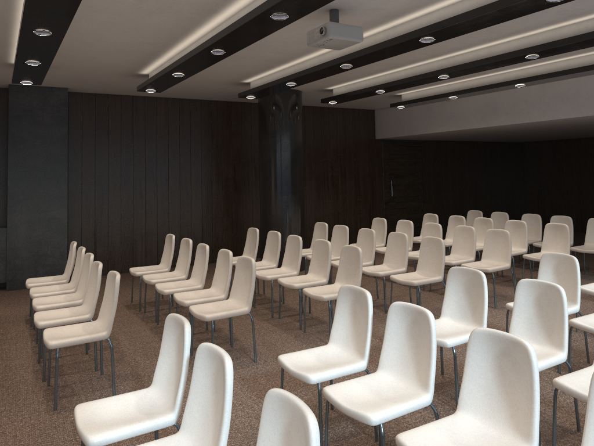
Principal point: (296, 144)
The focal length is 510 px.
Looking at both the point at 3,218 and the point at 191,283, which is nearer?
the point at 191,283

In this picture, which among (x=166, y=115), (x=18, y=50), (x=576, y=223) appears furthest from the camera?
(x=576, y=223)

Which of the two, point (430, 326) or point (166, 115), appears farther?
point (166, 115)

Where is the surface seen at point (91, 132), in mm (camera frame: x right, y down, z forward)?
(-3561, -212, 8805)

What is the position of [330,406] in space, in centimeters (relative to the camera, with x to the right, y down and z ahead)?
(24, 189, 366)

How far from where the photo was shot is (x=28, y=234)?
7.87m

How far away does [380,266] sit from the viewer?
21.5 feet

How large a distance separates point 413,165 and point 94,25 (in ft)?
30.3

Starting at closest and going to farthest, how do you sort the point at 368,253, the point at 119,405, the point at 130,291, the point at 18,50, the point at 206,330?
1. the point at 119,405
2. the point at 18,50
3. the point at 206,330
4. the point at 368,253
5. the point at 130,291

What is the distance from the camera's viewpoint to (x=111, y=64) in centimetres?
666

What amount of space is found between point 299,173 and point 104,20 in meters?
4.81

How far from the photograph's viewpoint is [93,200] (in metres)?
8.75

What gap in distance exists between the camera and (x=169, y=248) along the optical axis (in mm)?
6927

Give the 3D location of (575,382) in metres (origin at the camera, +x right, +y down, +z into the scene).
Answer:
(1.57, 1.34, 2.87)

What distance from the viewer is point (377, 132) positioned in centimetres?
1194

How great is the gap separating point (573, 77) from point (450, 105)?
3.14 metres

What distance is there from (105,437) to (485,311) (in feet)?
9.02

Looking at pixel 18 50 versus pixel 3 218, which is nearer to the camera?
pixel 18 50

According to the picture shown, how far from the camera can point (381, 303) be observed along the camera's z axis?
6.51m

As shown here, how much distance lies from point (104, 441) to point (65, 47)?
177 inches

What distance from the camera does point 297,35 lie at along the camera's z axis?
5451 millimetres

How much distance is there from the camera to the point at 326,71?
20.4 feet

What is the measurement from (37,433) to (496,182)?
42.6 ft
